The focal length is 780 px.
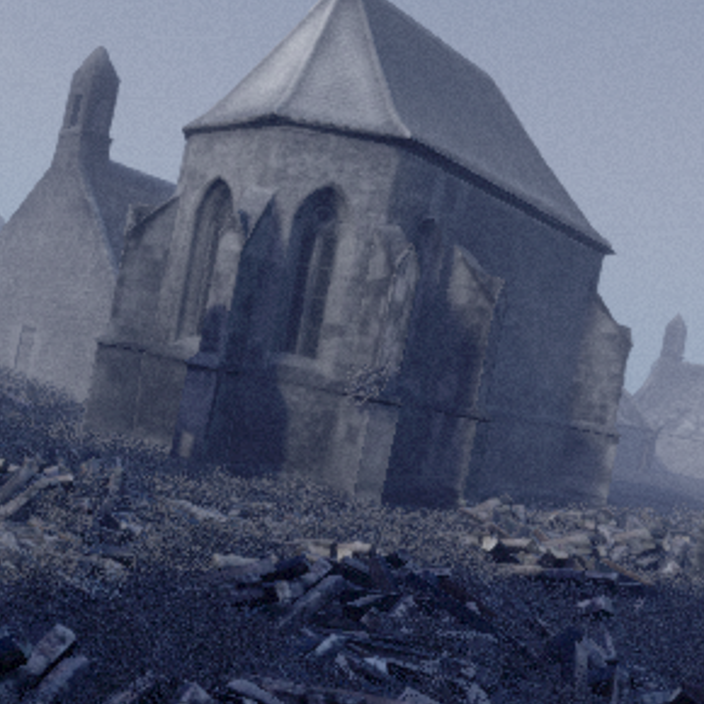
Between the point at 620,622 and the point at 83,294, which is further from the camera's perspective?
the point at 83,294

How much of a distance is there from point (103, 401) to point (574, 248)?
13.6 metres

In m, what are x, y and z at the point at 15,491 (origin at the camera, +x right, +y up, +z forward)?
(-4.38, -1.81, 9.56)

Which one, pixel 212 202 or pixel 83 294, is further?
pixel 83 294

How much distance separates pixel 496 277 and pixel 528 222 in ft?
11.1

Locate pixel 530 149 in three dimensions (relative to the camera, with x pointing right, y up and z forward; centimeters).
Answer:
(500, 598, 2375)

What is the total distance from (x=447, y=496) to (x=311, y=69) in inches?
387

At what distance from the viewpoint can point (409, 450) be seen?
17.8 m

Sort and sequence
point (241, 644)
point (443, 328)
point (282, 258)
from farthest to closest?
point (443, 328) → point (282, 258) → point (241, 644)

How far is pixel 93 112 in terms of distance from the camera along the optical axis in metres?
27.9

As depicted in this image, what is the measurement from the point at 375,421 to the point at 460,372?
137 inches

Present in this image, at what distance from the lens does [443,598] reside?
9.29 metres

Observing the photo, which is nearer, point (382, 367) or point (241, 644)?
point (241, 644)

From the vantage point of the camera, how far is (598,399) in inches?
938

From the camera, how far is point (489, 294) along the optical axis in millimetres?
17778

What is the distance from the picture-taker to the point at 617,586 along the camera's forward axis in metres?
11.9

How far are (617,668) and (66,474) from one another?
766 cm

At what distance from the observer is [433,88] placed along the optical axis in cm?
1975

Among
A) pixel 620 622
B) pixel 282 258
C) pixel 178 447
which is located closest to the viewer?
pixel 620 622

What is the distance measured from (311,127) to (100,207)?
13.6 metres

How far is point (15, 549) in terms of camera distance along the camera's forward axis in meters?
7.49

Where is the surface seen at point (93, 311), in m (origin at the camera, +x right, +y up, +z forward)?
(-8.63, 1.36, 24.67)

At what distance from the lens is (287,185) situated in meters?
16.0
